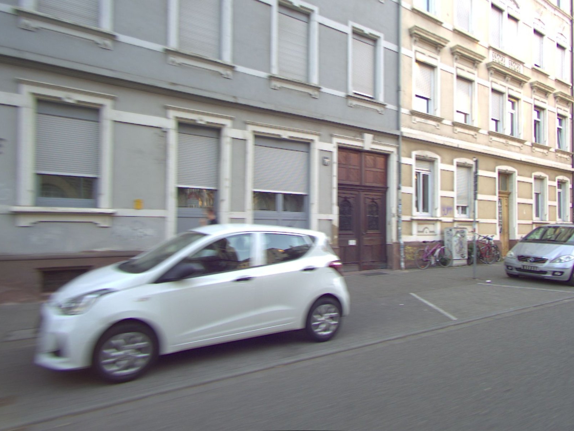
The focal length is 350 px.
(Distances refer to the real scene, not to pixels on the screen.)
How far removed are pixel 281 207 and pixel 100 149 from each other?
4.66 m

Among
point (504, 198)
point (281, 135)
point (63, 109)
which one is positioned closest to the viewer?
point (63, 109)

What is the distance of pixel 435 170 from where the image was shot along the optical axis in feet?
42.1

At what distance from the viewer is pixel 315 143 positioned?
1009 centimetres

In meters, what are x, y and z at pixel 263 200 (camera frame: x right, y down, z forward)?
(-0.65, -0.41, 9.99)

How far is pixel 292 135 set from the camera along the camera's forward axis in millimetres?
9822

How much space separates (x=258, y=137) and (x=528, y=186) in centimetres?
1405

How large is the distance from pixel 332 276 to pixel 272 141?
567cm

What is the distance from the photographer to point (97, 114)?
753 centimetres

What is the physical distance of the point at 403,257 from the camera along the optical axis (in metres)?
11.8

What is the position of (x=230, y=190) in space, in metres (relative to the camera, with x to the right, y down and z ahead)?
(-1.38, -0.58, 8.84)

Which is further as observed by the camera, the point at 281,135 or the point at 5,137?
the point at 281,135

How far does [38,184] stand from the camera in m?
7.48

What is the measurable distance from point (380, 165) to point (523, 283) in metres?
5.32

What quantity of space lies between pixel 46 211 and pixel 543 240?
12.0m

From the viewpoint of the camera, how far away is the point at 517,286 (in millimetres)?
8520

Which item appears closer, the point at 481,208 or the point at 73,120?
the point at 73,120

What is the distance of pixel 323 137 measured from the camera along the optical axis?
33.9ft

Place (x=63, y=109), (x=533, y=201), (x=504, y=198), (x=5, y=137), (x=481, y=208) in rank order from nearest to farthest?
1. (x=5, y=137)
2. (x=63, y=109)
3. (x=481, y=208)
4. (x=504, y=198)
5. (x=533, y=201)

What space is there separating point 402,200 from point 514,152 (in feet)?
25.2

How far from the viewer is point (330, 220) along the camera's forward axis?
10.4m

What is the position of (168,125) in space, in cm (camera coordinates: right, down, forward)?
(-269, -196, 818)

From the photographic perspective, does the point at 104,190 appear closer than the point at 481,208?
Yes
